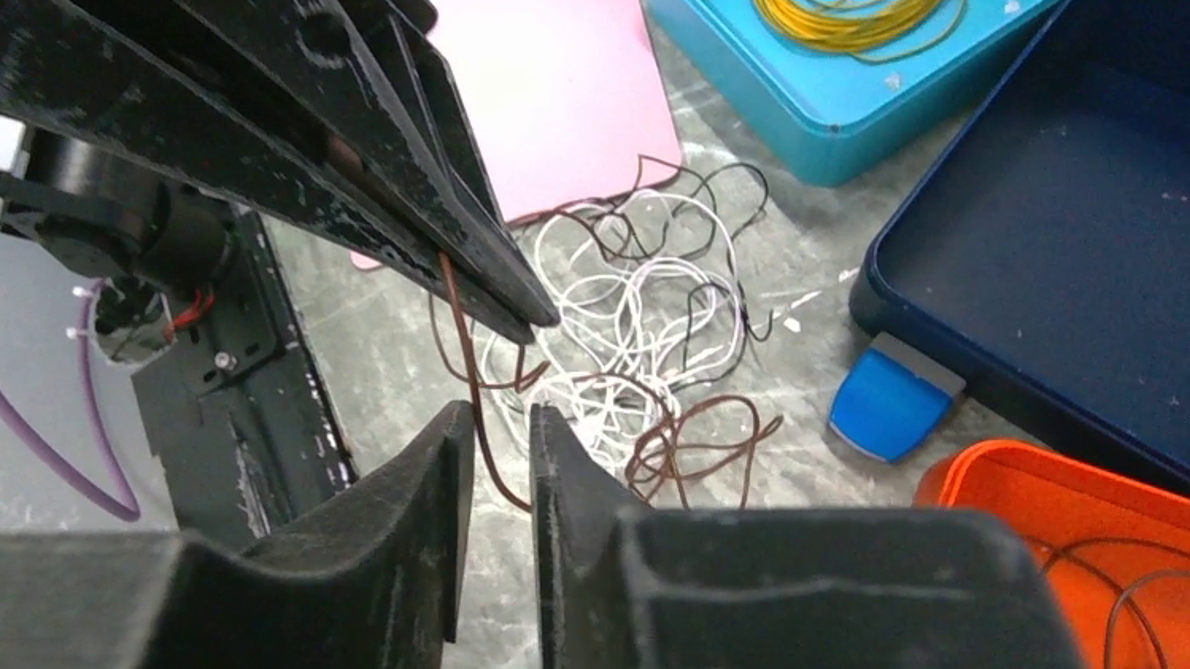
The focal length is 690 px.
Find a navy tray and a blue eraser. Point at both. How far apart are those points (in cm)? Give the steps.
Navy tray: pixel (1023, 278), depth ≈ 33.3 cm
Blue eraser: pixel (896, 394), depth ≈ 31.8 cm
Gap across the image ≈ 9.0 cm
Depth gap = 33.3 − 31.8 = 1.5 cm
Distance = √(gap across the image² + depth gap²) = √(9.0² + 1.5²) = 9.1 cm
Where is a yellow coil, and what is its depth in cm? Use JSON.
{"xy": [841, 26], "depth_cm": 38.6}
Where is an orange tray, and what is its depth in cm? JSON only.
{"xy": [1062, 501], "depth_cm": 30.1}
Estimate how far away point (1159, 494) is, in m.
0.250
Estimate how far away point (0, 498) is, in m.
0.484
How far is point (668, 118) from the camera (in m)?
0.413
